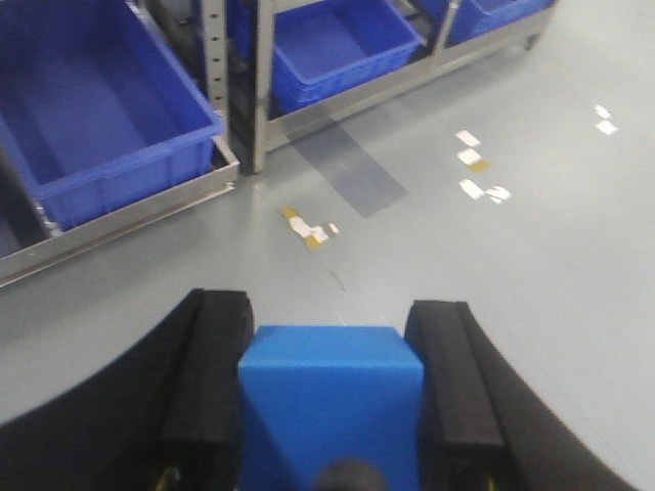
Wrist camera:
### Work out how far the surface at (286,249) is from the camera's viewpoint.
1.36m.

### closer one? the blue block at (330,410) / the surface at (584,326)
The blue block at (330,410).

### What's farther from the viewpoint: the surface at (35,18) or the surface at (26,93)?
The surface at (35,18).

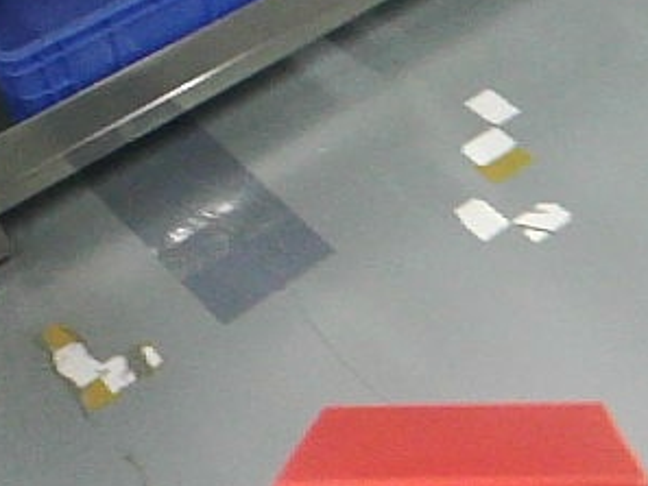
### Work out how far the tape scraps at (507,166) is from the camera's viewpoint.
1.46m.

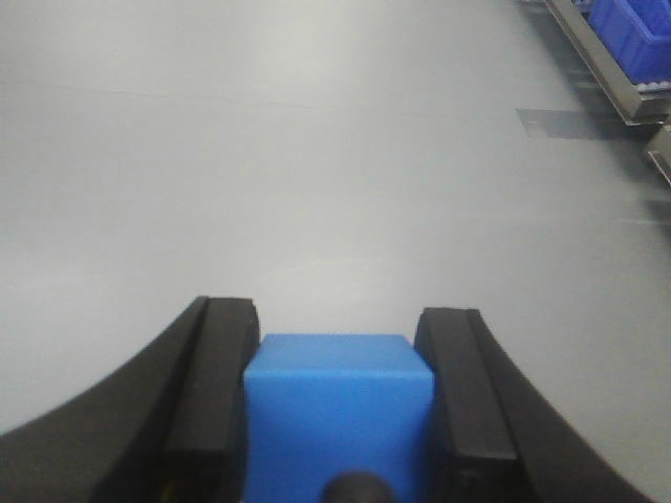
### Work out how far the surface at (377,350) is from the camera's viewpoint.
0.11m.

